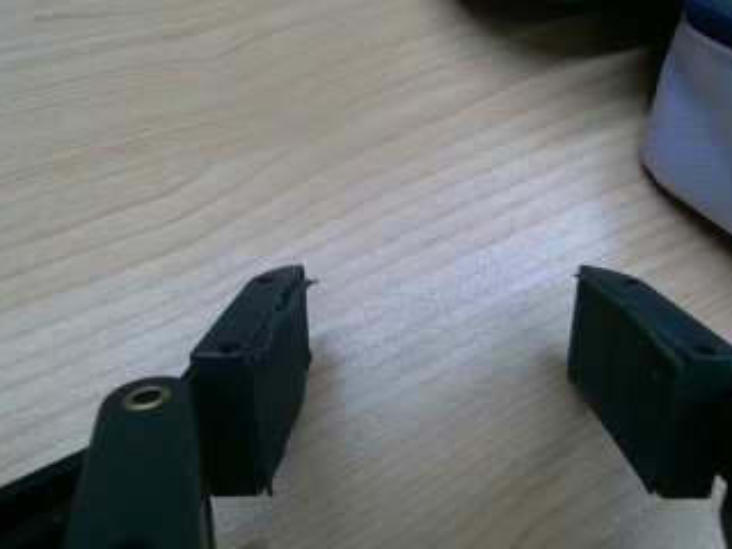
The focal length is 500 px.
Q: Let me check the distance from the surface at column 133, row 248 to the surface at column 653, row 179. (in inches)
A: 5.5
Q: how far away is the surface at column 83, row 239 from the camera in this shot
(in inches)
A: 5.1
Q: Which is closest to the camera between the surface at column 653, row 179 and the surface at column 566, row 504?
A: surface at column 566, row 504
